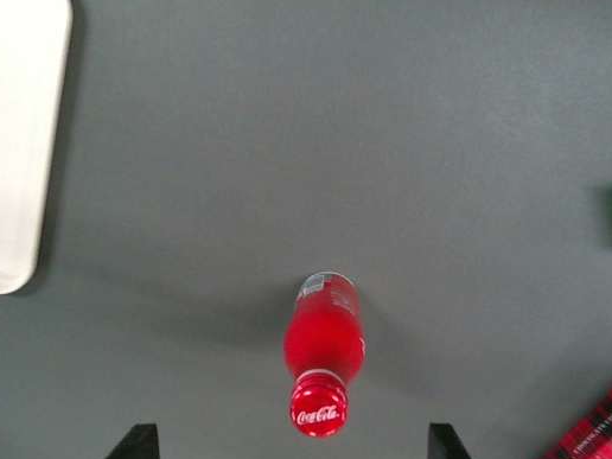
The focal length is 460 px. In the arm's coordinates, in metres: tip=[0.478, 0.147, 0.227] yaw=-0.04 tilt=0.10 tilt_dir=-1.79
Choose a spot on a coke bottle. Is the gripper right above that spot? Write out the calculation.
Coke bottle: pixel (324, 346)
Going straight down, the gripper lands at: (308, 298)
Error right in the image ≈ 0.012 m
Error up in the image ≈ -0.014 m
Image right, in the arm's axes = (cos(yaw), sin(yaw)) = (cos(-0.04), sin(-0.04)) = (0.999, -0.040)
Image up, in the arm's axes = (-sin(yaw), cos(yaw)) = (0.040, 0.999)
Move = error right × image right + error up × image up = 0.012 × (0.999, -0.040) + (-0.014) × (0.040, 0.999) = (0.011, -0.014) m
Target = tip + move = (0.478, 0.147) + (0.011, -0.014) = (0.489, 0.133) m
Distance to move = √(0.011² + (-0.014)²) = 0.018 m
Lined up (within 0.02 m)? 0.018 < 0.02, so yes
